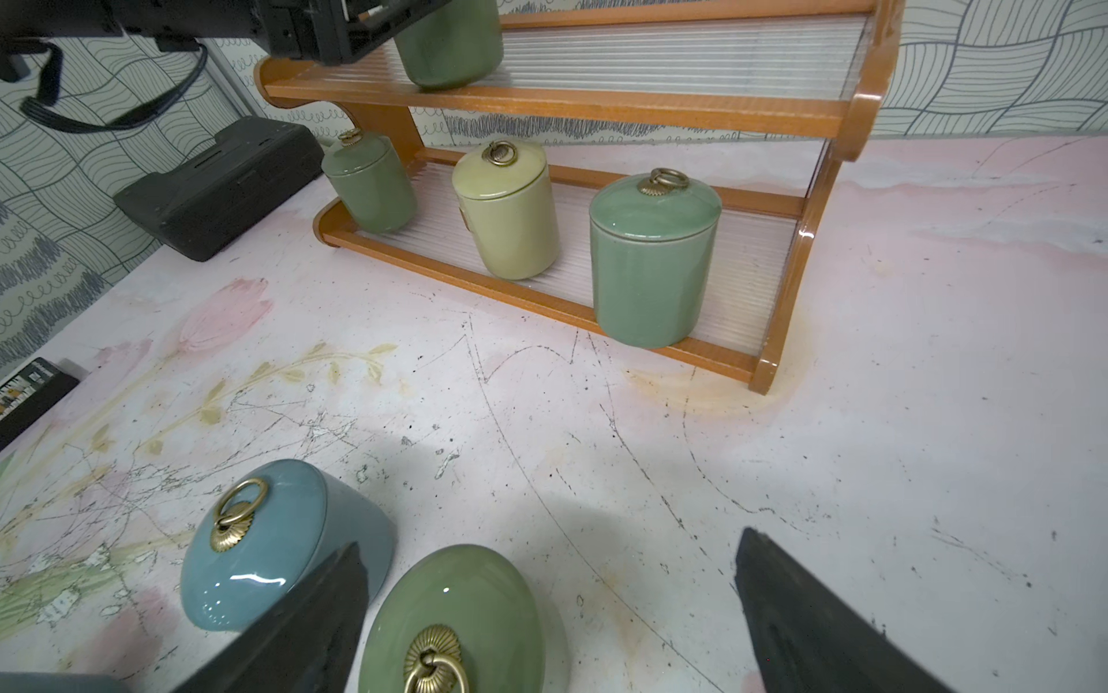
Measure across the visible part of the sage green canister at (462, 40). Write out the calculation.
Real size ≈ 7.2 cm
Opposite edges: (401, 62), (500, 27)
Apparent size = √((500 - 401)² + (62 - 27)²) = 105 px
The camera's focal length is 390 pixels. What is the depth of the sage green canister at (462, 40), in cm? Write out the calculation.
Depth = focal length × real size / apparent size = 390 × 7.2 / 105 = 26.7 cm
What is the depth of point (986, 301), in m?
0.28
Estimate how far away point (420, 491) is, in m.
0.28
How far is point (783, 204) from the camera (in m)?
0.34
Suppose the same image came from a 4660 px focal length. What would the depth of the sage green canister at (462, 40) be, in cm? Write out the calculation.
Depth = focal length × real size / apparent size = 4660 × 7.2 / 105 = 319.5 cm
